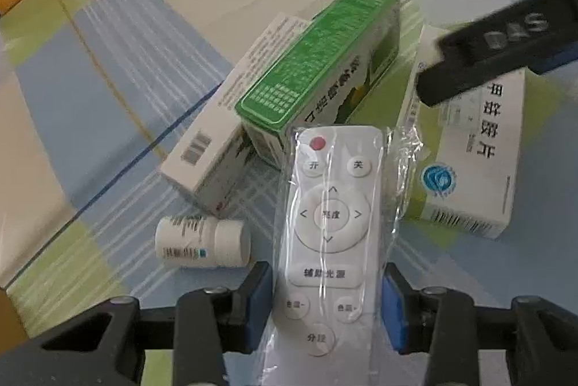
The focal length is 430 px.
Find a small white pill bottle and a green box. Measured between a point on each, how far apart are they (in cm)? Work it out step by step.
Small white pill bottle: at (201, 242), depth: about 20.5 cm
Green box: at (325, 66), depth: about 20.9 cm
Difference across the image: about 10.7 cm
Depth difference = 20.9 - 20.5 = 0.4 cm
Total distance = sqrt(difference across the image^2 + depth difference^2) = sqrt(10.7^2 + 0.4^2) = 10.7 cm
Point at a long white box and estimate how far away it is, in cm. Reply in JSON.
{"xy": [216, 141], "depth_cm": 21.4}
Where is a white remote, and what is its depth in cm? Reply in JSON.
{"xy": [333, 215], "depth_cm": 15.3}
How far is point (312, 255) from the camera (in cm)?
14.9
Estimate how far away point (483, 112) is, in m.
0.227
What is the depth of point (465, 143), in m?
0.219
